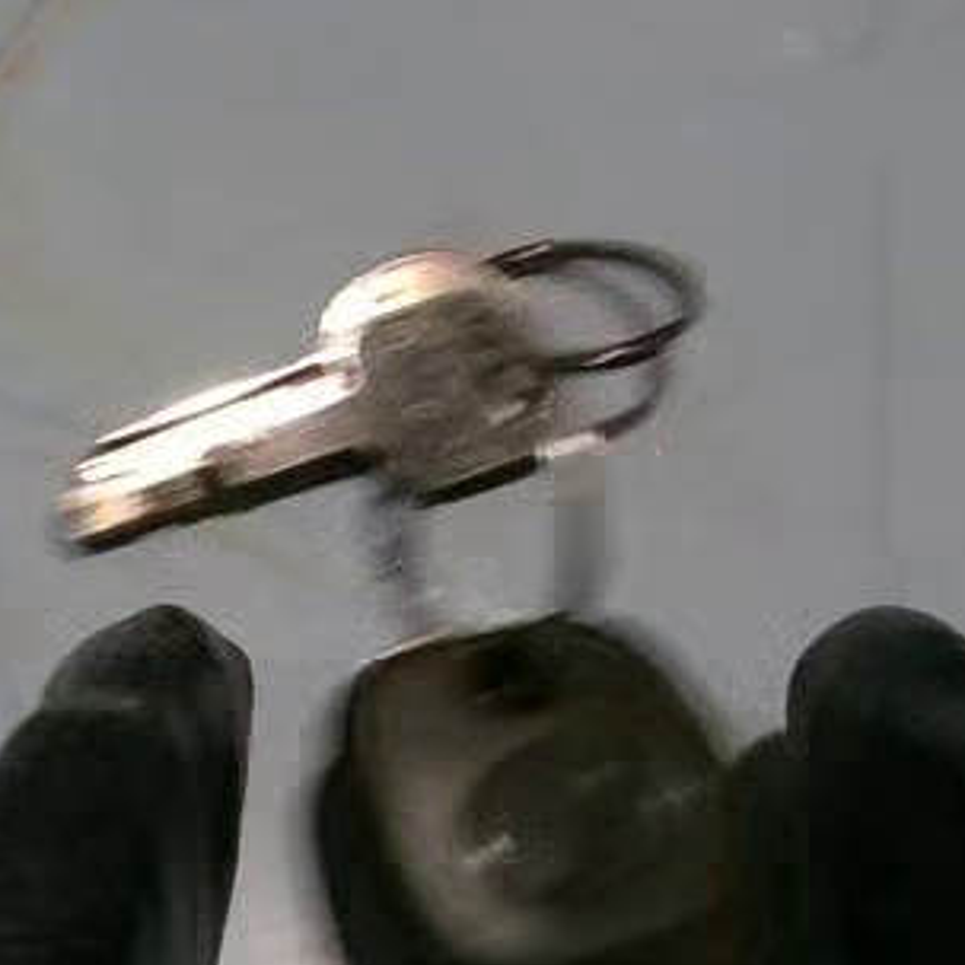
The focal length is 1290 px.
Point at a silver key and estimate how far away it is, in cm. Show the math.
Position in the image: (418, 383)
Opposite edges: (58, 498), (529, 341)
Apparent size = √((529 − 58)² + (498 − 341)²) = 496 px
True size ≈ 5.1 cm
Depth = focal length × true size ÷ apparent size = 1290 × 5.1 ÷ 496 = 13.3 cm
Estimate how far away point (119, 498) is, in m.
0.12
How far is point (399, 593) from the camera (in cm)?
11.8
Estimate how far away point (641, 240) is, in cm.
14.9
